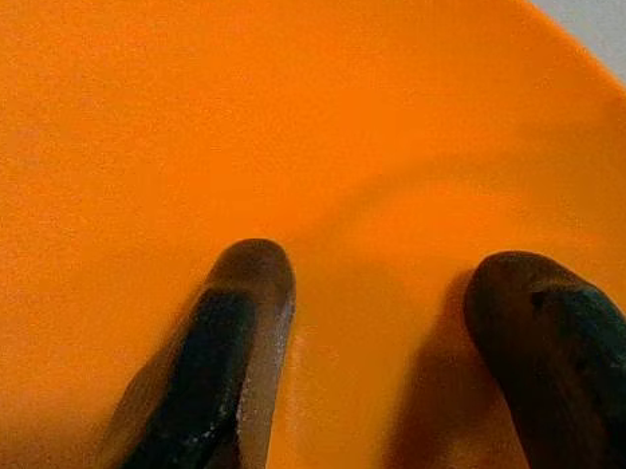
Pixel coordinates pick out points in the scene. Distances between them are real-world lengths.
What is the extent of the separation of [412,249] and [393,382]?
0.026 meters

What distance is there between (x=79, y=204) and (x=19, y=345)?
28 mm

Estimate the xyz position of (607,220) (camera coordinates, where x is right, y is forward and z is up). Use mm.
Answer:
(57, 102, 3)

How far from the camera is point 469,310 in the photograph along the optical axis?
0.099 m

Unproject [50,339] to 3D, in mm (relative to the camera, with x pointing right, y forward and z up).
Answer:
(-47, 100, -19)

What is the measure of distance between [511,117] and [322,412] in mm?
70

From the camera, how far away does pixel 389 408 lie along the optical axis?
0.095m

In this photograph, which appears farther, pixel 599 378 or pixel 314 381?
pixel 314 381

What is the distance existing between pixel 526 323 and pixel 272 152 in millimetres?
61

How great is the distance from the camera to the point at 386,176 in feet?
0.363

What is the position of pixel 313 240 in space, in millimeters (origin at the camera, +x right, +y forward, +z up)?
(0, 107, -1)

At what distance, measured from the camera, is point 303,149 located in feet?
0.371

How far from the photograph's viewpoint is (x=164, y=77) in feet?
0.387

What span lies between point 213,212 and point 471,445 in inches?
2.52

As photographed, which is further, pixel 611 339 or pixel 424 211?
pixel 424 211

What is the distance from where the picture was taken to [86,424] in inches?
3.68

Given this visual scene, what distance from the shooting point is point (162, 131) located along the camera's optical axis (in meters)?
0.114

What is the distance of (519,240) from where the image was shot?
0.103 metres

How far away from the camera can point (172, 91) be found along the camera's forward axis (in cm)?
11.7
